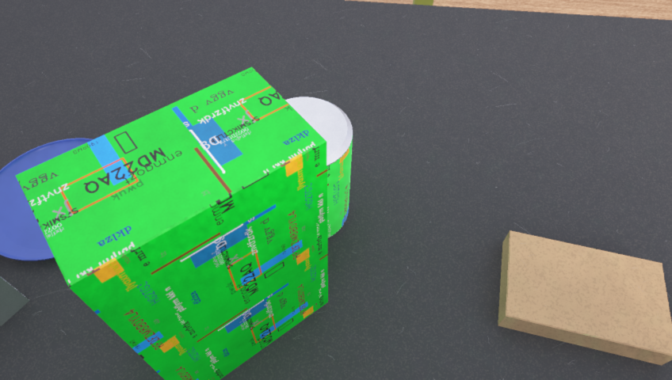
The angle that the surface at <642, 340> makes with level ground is 0 degrees.
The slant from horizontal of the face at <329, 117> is 0 degrees.
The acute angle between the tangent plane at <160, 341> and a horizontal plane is 90 degrees.
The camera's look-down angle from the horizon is 54 degrees.
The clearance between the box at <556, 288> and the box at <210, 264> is 14 centimeters.
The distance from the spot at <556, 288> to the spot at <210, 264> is 28 centimeters.
